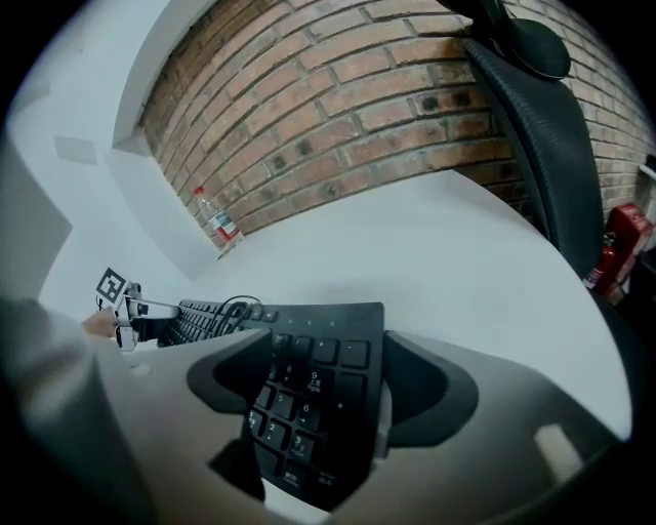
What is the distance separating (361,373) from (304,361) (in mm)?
39

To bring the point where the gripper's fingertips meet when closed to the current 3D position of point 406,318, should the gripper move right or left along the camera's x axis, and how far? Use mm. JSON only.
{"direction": "right", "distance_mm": 66}

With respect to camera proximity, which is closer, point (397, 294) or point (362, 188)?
point (397, 294)

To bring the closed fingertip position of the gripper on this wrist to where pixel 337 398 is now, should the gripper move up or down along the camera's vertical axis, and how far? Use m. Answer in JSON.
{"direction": "down", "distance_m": 0.029}

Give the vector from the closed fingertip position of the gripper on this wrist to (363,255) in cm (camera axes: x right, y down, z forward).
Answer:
(4.8, -5.5, 7.4)

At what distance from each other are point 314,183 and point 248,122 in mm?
232

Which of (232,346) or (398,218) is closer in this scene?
(232,346)

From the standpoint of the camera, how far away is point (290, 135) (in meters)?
0.30

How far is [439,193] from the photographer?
0.21 meters

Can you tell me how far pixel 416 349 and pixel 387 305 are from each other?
5.8cm

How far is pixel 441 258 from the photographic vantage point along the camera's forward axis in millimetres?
128

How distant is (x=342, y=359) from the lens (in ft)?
0.29

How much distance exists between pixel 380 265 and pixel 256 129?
0.42m

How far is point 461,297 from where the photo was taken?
95 millimetres

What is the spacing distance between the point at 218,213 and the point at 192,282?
0.36 m

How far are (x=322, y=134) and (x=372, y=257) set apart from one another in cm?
30.1

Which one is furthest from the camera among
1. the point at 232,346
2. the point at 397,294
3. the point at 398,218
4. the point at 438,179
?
the point at 438,179

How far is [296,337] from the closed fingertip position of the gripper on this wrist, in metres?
0.02

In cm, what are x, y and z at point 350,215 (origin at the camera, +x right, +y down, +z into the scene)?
(4.0, -7.7, 28.0)

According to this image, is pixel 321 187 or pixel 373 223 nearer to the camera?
pixel 373 223

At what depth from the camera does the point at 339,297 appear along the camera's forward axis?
0.487 feet

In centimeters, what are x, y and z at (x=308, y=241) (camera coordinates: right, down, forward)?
(-3.6, -2.9, 27.1)

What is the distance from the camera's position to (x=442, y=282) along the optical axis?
112 millimetres

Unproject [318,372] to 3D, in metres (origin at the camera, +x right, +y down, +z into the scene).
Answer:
(-0.006, 0.074, 0.087)

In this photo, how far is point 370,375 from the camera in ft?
0.25

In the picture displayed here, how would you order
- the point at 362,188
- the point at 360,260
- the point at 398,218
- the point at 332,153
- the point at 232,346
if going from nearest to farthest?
1. the point at 232,346
2. the point at 360,260
3. the point at 398,218
4. the point at 332,153
5. the point at 362,188

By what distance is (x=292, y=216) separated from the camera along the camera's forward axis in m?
0.44
